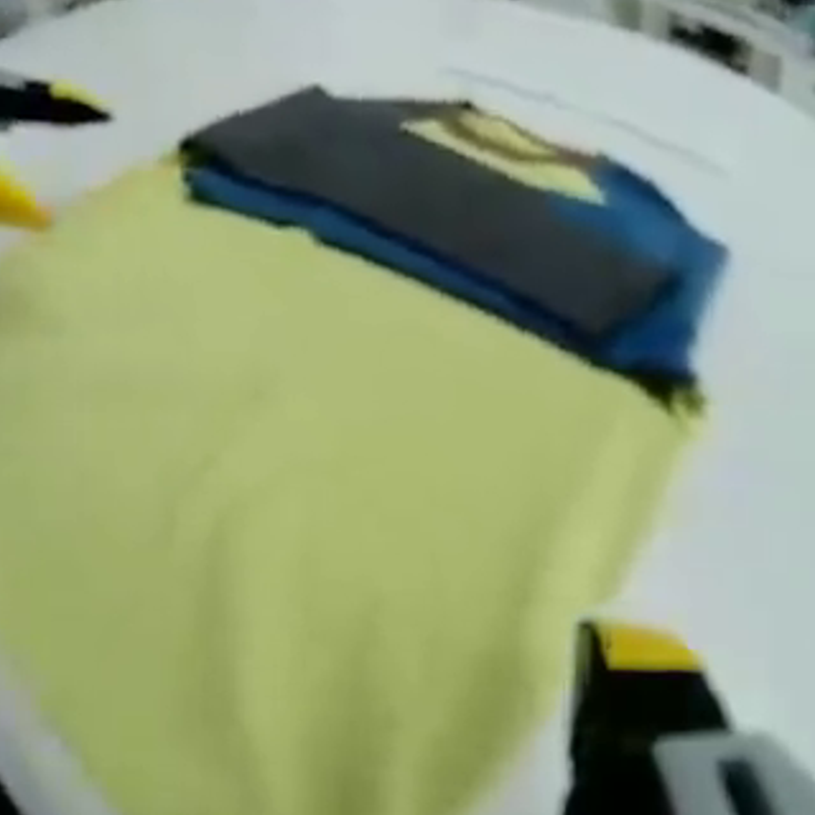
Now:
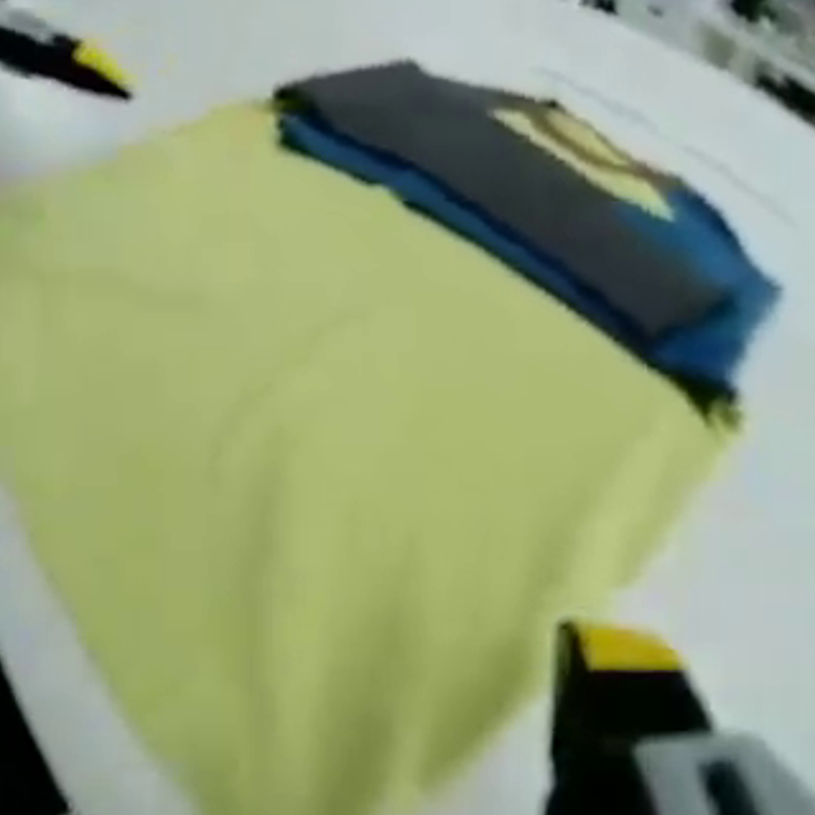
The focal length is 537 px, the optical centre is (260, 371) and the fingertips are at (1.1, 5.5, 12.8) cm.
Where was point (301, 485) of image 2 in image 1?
[252, 556]
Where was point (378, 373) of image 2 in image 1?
[313, 431]
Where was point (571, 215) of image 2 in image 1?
[497, 221]
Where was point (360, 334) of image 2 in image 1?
[289, 394]
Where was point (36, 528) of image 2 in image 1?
[1, 636]
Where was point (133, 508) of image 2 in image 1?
[89, 605]
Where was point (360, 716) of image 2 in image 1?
[345, 778]
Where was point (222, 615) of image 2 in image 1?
[192, 700]
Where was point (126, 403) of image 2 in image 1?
[67, 499]
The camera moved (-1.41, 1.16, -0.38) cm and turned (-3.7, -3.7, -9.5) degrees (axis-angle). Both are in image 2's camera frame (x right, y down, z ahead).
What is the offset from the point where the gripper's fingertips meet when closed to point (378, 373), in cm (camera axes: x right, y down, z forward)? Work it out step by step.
Same point in image 1: (313, 431)
Lens distortion: small
Corrected for the turn = (313, 431) rotated by (3.7, 3.7, 9.5) degrees = (340, 407)
Disparity in x = 340 - 378 = -38 px
Pixels from centre = 340 - 260 = 80 px
Depth = (focal length · move right - pixels from centre · move ahead) / disparity = (537 · (-1.41) - 80 · (-0.38)) / (-38) = (-757.17 - (-30.4)) / (-38) = -726.77 / (-38) = 19.1 cm
Right of the camera = (x - centre x) · depth / focal length = (378 - 260) · 19.1 / 537 = 4.2 cm
Down from the camera = (y - centre y) · depth / focal length = (373 - 371) · 19.1 / 537 = 0.1 cm
Offset = (right, down, depth) - fingertips = (4.2, 0.1, 19.1) - (1.1, 5.5, 12.8) = (3.1, -5.4, 6.3) cm
Between the fingers? no
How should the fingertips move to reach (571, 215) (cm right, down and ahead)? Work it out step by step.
Same point in image 1: (497, 221)
Lens distortion: too large to triangulate
Depth by eye ≈ 25.0 cm
Right of the camera ≈ 17.1 cm
Down from the camera ≈ -8.6 cm
Offset = (right, down, depth) - fingertips = (17.1, -8.6, 25.0) - (1.1, 5.5, 12.8) = (16.0, -14.1, 12.2) cm
Between the fingers? no
